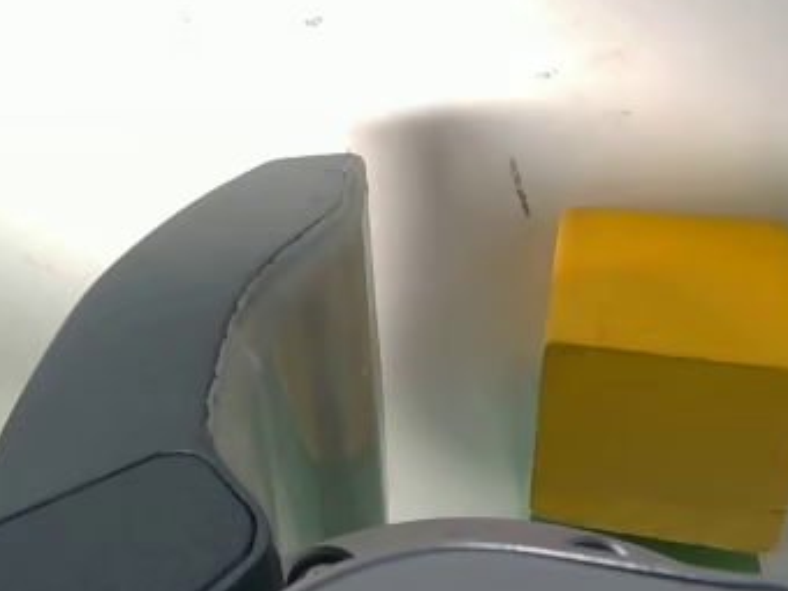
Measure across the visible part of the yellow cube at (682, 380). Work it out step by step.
Real size ≈ 5.4 cm
Edge pixels: (664, 539), (701, 219)
Size in the image = sqrt((701 - 664)^2 + (539 - 219)^2) = 322 px
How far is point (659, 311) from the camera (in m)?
0.134
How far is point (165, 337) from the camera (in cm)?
8.8
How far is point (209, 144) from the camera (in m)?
0.180
